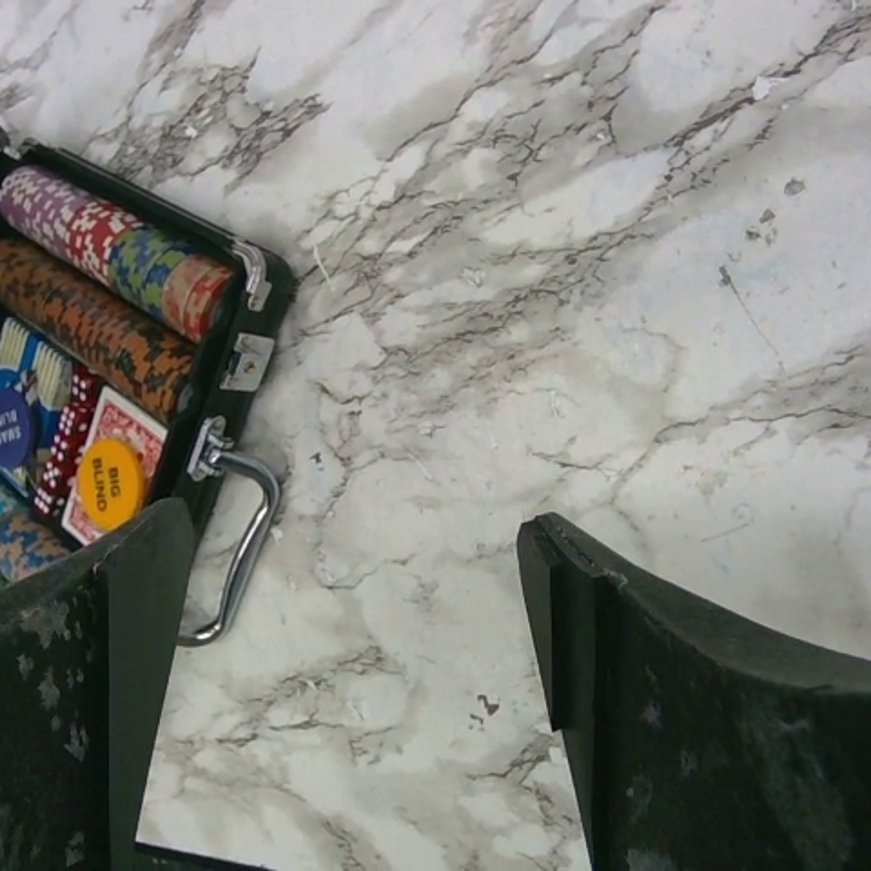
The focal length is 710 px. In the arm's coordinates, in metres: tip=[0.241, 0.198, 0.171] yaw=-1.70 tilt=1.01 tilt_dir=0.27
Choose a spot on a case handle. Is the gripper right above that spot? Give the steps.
Case handle: at (216, 458)
Spot straight below the gripper: (584, 496)
Gap right in the image: about -0.167 m
Gap up in the image: about 0.018 m
Image right, in the arm's axes = (cos(yaw), sin(yaw)) = (cos(-1.70), sin(-1.70)) = (-0.129, -0.992)
Image up, in the arm's axes = (-sin(yaw), cos(yaw)) = (0.992, -0.129)
Move = gap right * image right + gap up * image up = -0.167 * (-0.129, -0.992) + 0.018 * (0.992, -0.129) = (0.039, 0.163) m
Target = tip + move = (0.241, 0.198) + (0.039, 0.163) = (0.280, 0.361) m
Distance to move = sqrt(0.039^2 + 0.163^2) = 0.168 m
Lined up (within 0.02 m)? 0.168 >= 0.02, so no
